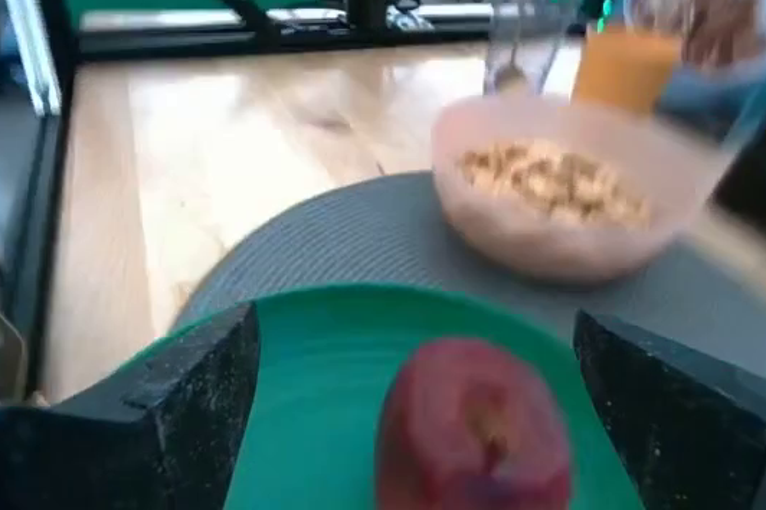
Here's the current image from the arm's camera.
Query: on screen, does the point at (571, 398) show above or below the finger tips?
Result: below
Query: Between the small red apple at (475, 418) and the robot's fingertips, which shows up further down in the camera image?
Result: the small red apple at (475, 418)
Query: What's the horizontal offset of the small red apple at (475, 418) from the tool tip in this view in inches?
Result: 0.5 to the right
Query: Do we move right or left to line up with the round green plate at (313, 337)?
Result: left
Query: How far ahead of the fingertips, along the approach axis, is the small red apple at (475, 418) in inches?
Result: 0.4
